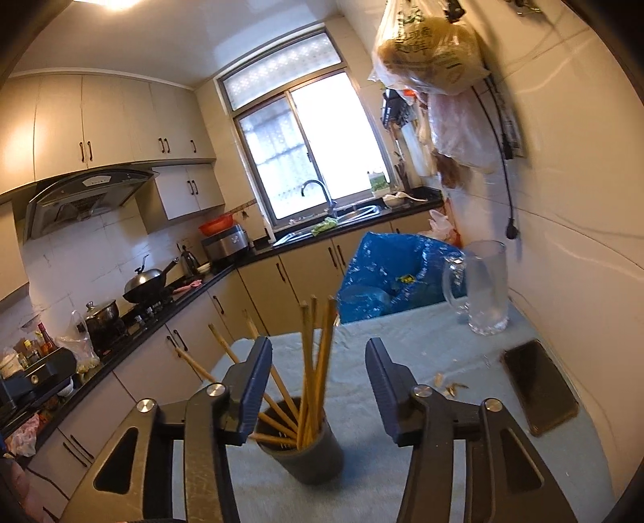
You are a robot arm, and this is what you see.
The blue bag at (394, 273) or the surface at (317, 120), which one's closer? The blue bag at (394, 273)
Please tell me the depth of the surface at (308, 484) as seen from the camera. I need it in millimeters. Around 228 mm
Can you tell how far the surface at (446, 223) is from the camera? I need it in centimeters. Around 104.2 cm
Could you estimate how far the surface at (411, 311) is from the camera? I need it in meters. Around 0.517 m
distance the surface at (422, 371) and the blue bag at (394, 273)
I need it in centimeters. Around 47.4 cm
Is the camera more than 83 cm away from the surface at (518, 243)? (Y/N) N
